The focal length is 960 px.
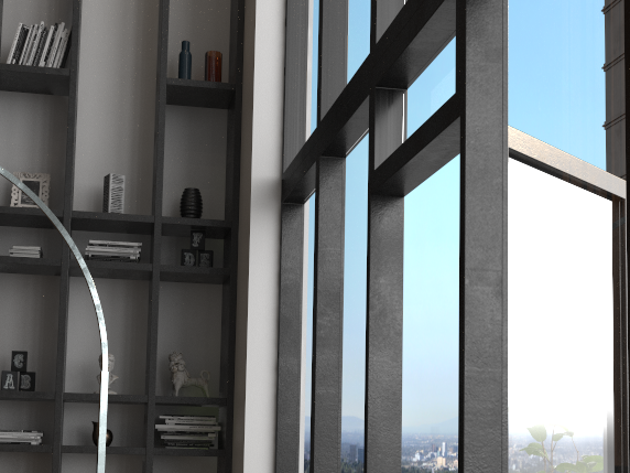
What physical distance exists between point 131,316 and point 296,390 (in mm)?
1249

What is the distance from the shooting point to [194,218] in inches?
219

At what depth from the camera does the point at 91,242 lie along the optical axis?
545cm

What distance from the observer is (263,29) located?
17.8ft

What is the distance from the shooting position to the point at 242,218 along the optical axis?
546 centimetres

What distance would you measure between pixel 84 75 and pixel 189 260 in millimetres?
1338

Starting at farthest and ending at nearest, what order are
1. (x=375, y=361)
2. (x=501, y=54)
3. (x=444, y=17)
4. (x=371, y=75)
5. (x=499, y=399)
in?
(x=371, y=75) > (x=375, y=361) > (x=444, y=17) > (x=501, y=54) > (x=499, y=399)

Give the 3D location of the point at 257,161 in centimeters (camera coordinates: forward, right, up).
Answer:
(526, -31, 40)

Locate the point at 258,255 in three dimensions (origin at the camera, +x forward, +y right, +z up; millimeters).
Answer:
(5150, -303, -103)

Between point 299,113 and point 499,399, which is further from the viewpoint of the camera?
point 299,113

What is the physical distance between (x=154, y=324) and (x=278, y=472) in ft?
3.68

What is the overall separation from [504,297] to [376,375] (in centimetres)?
93

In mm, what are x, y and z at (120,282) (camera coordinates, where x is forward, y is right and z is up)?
(5709, -1161, -275)

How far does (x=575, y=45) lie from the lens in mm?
2325

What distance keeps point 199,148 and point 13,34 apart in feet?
4.25

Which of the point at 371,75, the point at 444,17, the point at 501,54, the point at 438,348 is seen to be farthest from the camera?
the point at 438,348

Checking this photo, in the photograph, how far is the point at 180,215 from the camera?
5.88 meters

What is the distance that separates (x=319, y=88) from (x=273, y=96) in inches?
36.4

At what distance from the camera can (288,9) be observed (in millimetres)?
5436

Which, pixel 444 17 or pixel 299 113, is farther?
pixel 299 113

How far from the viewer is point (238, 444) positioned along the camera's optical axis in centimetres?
512

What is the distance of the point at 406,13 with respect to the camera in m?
3.26

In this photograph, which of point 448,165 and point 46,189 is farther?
point 448,165
